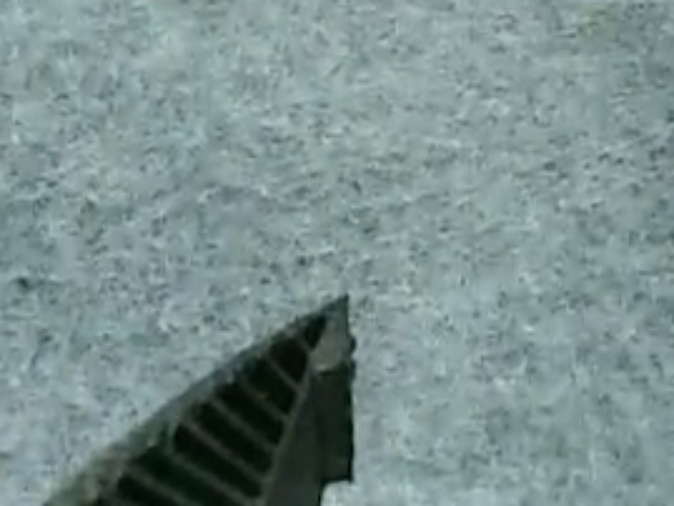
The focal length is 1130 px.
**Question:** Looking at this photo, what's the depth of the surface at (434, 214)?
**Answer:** about 189 millimetres

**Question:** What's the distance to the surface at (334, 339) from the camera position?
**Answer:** about 126 millimetres

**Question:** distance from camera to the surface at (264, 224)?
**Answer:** about 192 millimetres

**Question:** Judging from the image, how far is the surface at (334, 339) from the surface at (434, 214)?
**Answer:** about 67 millimetres

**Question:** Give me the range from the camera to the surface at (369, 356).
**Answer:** about 184 millimetres

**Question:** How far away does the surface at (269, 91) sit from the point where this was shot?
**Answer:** about 197 millimetres

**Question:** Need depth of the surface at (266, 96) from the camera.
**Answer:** about 197 millimetres

